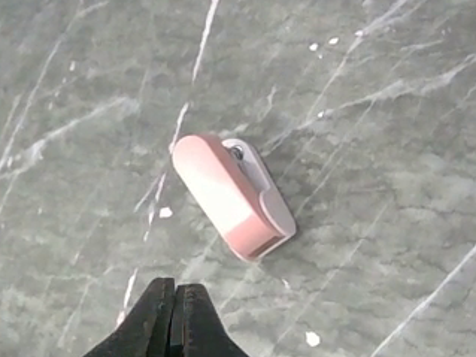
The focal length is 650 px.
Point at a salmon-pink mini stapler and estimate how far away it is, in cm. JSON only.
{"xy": [221, 169], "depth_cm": 30.3}
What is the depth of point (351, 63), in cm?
31.6
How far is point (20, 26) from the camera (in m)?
0.462
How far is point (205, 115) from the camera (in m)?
0.362
